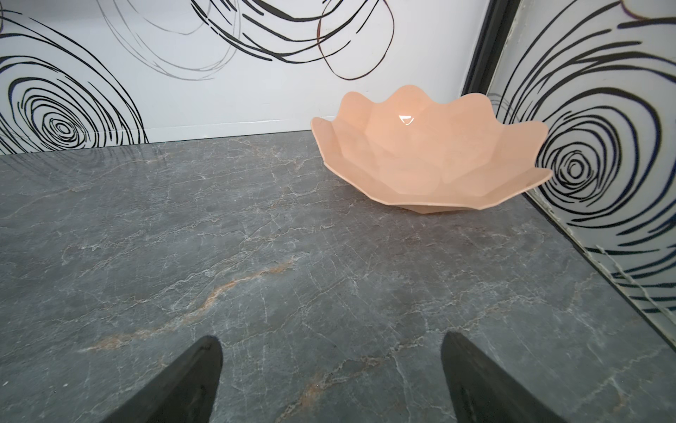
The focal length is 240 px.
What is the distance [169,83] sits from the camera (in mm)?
408

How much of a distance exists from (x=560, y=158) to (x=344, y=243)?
0.977 feet

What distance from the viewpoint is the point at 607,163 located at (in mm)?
249

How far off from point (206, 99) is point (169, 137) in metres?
0.114

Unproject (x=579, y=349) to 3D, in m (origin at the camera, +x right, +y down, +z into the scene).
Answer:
(0.178, 0.093, 0.168)

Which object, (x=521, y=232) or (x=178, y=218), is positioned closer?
(x=521, y=232)

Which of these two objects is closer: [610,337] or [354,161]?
[610,337]

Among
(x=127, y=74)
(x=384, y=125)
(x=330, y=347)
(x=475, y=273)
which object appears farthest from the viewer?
(x=127, y=74)

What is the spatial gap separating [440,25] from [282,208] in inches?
14.61

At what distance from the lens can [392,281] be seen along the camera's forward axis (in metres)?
0.212

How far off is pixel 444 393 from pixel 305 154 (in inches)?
12.28

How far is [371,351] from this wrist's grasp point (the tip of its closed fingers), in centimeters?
9.7

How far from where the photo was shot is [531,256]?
0.222 metres

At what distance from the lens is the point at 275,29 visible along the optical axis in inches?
14.60

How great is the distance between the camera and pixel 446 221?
0.259m

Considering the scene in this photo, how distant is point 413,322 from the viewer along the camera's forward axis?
0.186 m

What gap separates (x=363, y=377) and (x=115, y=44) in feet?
1.803

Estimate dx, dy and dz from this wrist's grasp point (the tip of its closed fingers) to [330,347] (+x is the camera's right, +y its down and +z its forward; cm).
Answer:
(0.1, 4.6, 8.3)

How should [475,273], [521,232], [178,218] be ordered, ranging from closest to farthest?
[475,273] < [521,232] < [178,218]

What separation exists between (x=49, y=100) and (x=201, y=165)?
32.7 cm

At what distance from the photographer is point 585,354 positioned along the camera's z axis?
16.5 centimetres

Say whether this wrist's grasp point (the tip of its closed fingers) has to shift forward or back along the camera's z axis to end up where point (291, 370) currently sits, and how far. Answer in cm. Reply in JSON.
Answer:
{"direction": "forward", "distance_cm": 7.3}

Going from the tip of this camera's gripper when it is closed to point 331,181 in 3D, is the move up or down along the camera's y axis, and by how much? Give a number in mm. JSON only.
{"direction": "up", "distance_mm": 87}

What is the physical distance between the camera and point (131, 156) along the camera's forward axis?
0.391 m

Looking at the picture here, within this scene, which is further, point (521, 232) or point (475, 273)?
point (521, 232)

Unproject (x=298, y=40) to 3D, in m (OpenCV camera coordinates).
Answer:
(-0.051, -0.255, 0.380)

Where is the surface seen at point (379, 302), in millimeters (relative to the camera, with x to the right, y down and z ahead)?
(42, 73, 199)
